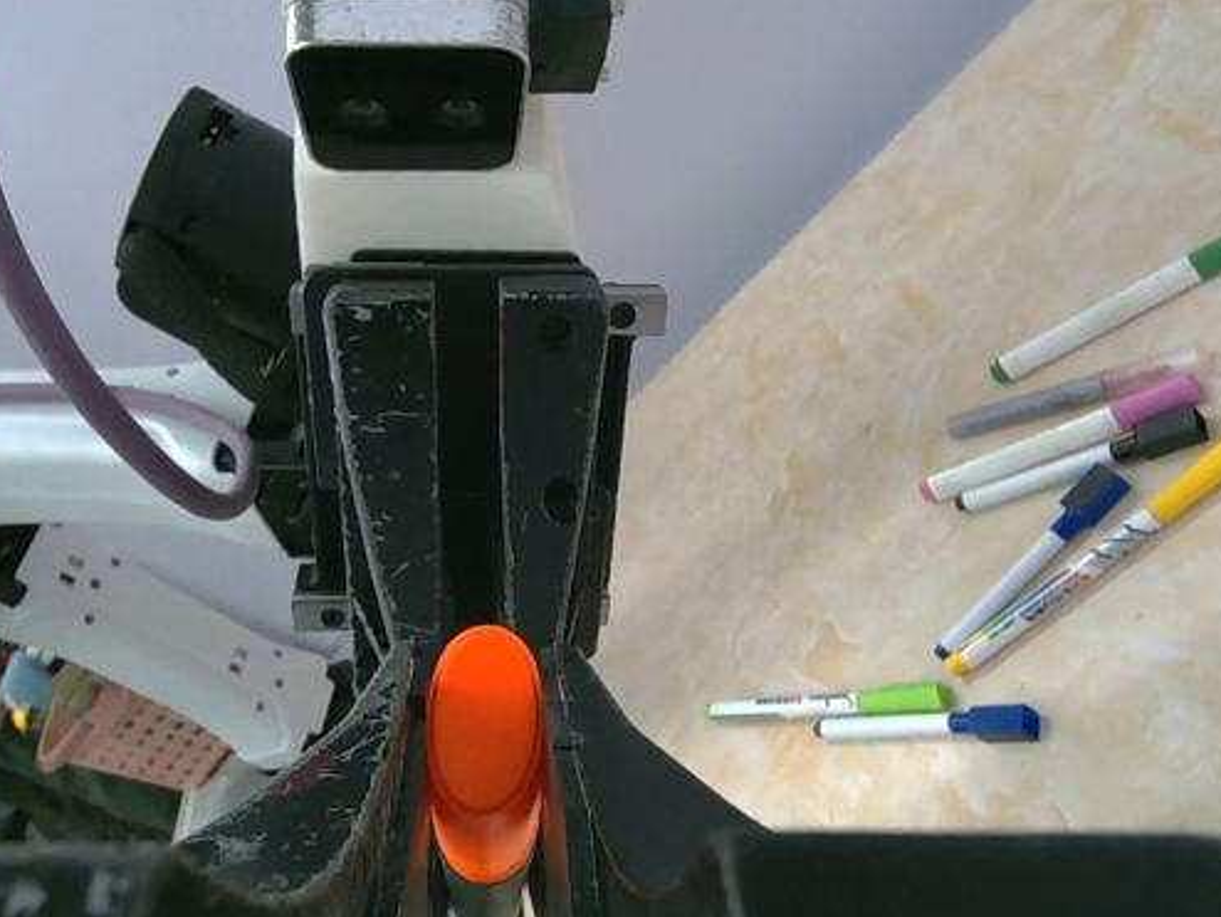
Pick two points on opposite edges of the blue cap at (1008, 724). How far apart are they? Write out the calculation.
Actual size ~ 3.4 cm
Edges: (950, 724), (1041, 724)
Size in pixels = 1041 - 950 = 91 px
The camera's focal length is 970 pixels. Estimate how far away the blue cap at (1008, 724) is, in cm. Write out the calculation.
Depth = focal length * actual size / size in pixels = 970 * 3.4 / 91 = 36.2 cm
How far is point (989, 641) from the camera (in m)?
0.403
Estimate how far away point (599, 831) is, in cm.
7.6
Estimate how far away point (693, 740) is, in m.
0.531
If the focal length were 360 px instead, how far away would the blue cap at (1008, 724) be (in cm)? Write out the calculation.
Depth = focal length * actual size / size in pixels = 360 * 3.4 / 91 = 13.5 cm
